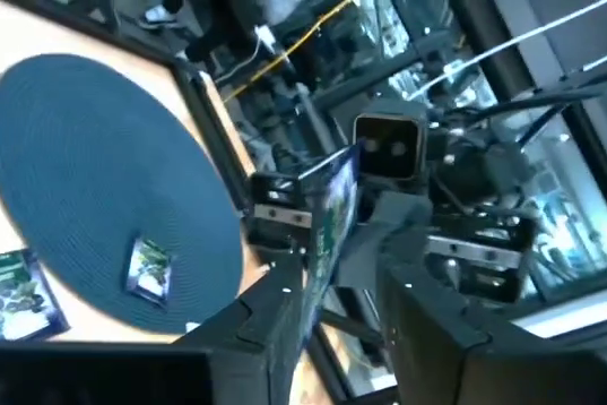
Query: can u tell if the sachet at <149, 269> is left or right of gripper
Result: left
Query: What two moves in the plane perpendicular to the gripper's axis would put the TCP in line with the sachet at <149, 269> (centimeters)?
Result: left: 17.6 centimetres, down: 14.9 centimetres
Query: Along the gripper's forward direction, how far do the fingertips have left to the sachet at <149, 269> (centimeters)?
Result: about 26.2 centimetres
